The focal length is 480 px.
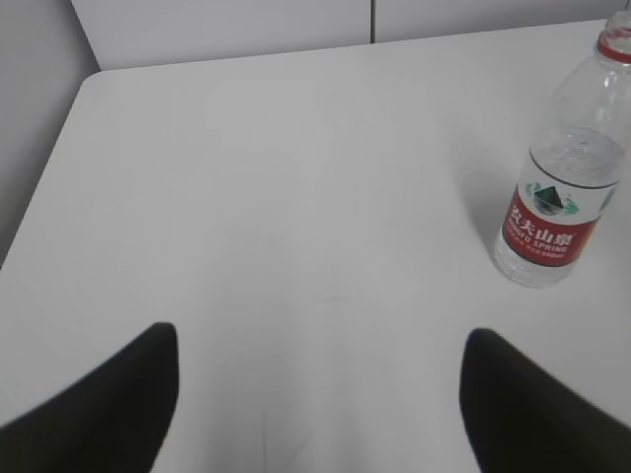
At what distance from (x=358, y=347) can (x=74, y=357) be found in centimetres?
22.9

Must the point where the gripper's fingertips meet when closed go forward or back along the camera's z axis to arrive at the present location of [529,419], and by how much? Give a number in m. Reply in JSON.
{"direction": "back", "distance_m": 0.037}

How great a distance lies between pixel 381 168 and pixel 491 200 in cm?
11.7

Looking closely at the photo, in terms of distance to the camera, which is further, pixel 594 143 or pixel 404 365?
pixel 404 365

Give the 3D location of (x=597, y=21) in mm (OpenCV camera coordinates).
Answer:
(405, -285, 701)

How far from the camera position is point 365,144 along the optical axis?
55.2 centimetres

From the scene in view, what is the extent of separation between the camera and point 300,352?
38.4 centimetres

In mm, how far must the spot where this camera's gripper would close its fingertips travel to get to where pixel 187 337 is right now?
34

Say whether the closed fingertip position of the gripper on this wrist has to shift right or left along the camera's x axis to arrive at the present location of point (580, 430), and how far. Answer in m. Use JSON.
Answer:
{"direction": "right", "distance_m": 0.039}

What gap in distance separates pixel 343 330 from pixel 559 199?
187 millimetres

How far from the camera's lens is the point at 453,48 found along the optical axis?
67.7cm

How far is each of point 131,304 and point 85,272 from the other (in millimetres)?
66

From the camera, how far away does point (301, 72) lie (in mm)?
667

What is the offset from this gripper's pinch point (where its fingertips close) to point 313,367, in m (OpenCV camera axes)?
(-0.004, 0.082, 0.254)

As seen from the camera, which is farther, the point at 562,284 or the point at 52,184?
the point at 52,184

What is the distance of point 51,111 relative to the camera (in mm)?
636

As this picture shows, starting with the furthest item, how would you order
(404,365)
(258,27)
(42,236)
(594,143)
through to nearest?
(258,27) > (42,236) > (404,365) > (594,143)

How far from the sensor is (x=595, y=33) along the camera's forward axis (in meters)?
0.68

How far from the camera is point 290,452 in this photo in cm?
33.4

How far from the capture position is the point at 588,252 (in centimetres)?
42.8

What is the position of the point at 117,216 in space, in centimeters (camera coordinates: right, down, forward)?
(-20.4, -0.4, 50.2)

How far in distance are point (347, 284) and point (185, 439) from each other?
32.8cm

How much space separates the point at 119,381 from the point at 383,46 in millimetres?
681

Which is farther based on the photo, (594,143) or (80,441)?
(594,143)

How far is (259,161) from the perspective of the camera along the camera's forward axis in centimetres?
54.6

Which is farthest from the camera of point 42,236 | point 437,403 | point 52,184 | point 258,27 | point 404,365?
point 258,27

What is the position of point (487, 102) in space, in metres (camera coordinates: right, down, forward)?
(0.207, -0.141, 0.588)
